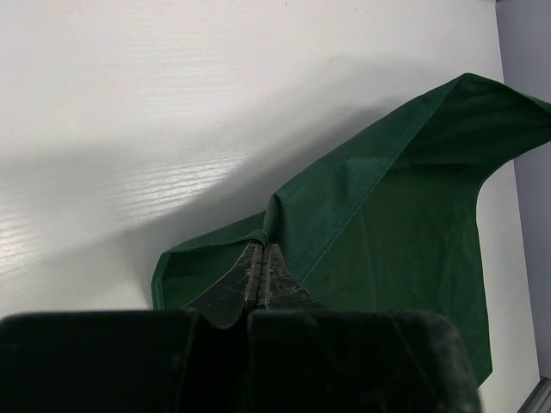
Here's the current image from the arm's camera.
Question: I'd like to know which is nearer the camera: the spot at (521,103) or the spot at (262,272).
Answer: spot at (262,272)

Question: Is the spot at (323,15) nearer to the camera than the spot at (277,288), or the other way round?
Answer: spot at (277,288)

Question: Quick sanity check: the spot at (490,45) more than 860 mm out from the camera?
Answer: no

Question: What's the depth of the spot at (429,70) in this frame? In mm, please.
Answer: 434

Question: Quick one: depth of the spot at (453,15)? In mm, please.
Answer: 469

